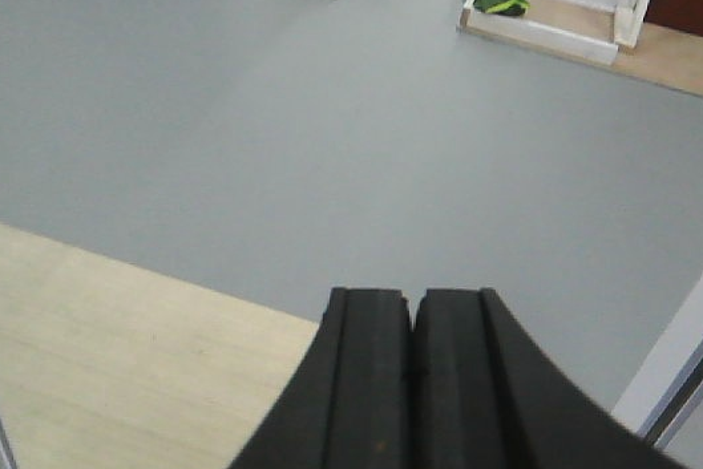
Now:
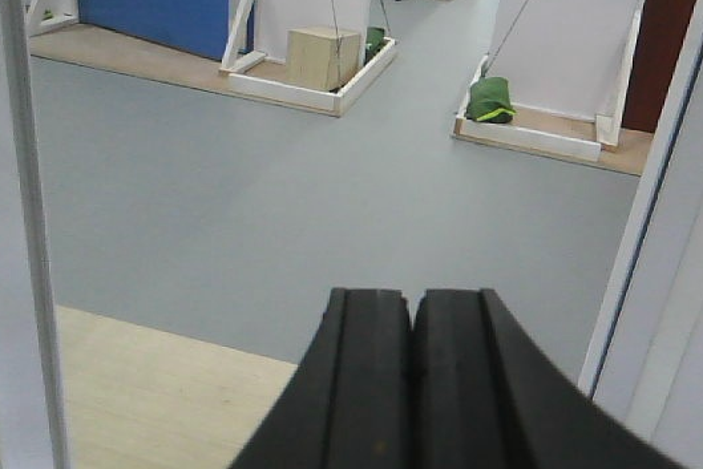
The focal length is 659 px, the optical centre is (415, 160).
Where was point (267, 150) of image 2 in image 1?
[255, 39]
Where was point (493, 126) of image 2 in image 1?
[504, 20]
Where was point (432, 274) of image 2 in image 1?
[425, 202]
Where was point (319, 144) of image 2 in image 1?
[312, 33]
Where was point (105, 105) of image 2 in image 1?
out of view
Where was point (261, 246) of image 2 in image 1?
[243, 162]
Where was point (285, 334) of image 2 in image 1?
[265, 271]
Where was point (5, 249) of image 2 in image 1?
out of view
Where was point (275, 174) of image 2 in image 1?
[262, 71]
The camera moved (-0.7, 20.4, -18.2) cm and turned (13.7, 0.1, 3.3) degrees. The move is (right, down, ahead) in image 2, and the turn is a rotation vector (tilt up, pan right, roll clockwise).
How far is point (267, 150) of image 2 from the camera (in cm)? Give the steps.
Match in image 1: (255, 39)
Lens distortion: small
Without the rotation = (255, 39) rotated by (-13.7, -0.1, -3.3) degrees = (254, 207)
Parallax in y = 207 - 150 = 57 px
Pixels from centre = 207 - 160 = 47 px
Depth = (focal length * move down - pixels from centre * move ahead) / parallax = (659 * 20.4 - 47 * (-18.2)) / 57 = (13443.6 - (-855.4)) / 57 = 14299 / 57 = 250.9 cm
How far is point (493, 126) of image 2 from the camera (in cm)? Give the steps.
Match in image 1: (504, 20)
Lens distortion: small
Without the rotation = (504, 20) rotated by (-13.7, -0.1, -3.3) degrees = (497, 175)
Parallax in y = 175 - 126 = 49 px
Pixels from centre = 175 - 160 = 15 px
Depth = (focal length * move down - pixels from centre * move ahead) / parallax = (659 * 20.4 - 15 * (-18.2)) / 49 = (13443.6 - (-273)) / 49 = 13716.6 / 49 = 279.9 cm
